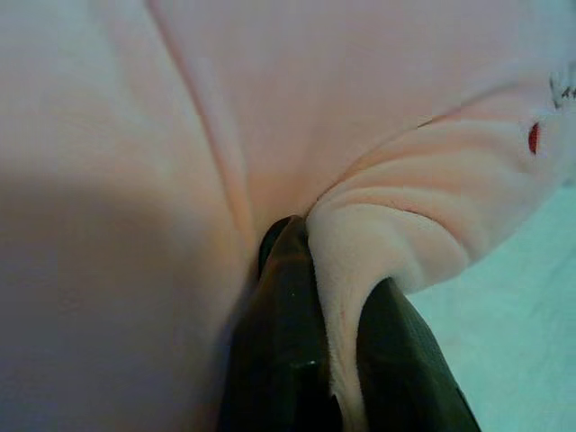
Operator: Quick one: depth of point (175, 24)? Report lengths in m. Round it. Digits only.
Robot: 0.07
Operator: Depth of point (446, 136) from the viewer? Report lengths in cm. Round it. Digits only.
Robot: 10
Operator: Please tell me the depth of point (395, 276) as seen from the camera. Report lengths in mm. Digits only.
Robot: 71
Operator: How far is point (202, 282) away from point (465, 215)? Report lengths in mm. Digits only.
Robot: 72
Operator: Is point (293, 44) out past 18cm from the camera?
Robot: Nope.
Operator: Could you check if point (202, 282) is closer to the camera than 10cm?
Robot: Yep.
